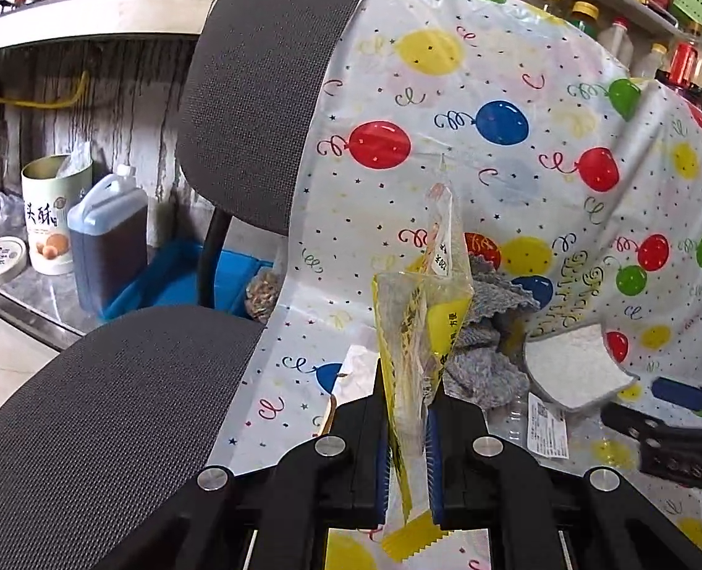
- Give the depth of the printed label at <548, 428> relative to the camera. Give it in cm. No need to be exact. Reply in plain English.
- Along the camera's viewing axis, the printed label at <548, 428> is 26 cm out.
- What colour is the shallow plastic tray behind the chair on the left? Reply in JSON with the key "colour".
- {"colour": "blue"}
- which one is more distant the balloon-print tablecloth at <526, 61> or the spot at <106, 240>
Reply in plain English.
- Of the balloon-print tablecloth at <526, 61> and the spot at <106, 240>, the camera is farther from the spot at <106, 240>.
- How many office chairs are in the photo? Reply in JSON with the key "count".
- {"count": 1}
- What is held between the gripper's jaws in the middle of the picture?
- A crumpled clear and yellow plastic wrapper
